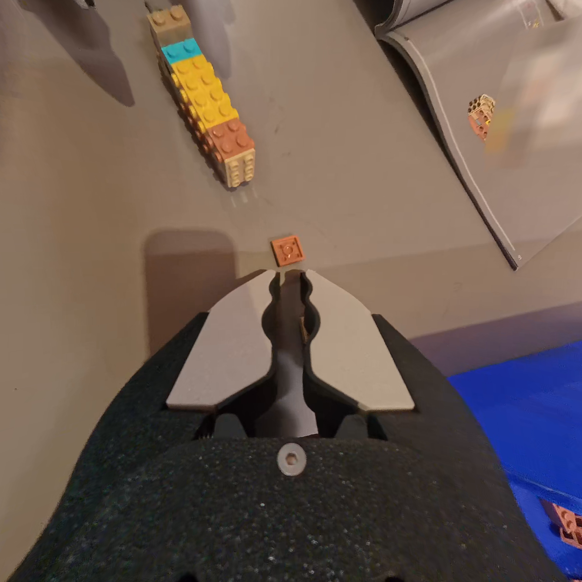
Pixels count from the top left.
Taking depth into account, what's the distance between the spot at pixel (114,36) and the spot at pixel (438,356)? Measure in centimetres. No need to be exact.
27 cm.
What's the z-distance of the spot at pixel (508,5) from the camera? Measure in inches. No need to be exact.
7 in.
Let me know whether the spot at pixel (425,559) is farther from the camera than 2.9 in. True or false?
False.
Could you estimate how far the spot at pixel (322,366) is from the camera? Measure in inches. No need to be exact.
3 in.
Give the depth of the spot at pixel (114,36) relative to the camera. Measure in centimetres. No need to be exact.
14 cm.
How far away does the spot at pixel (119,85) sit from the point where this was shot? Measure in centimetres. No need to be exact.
14 cm.
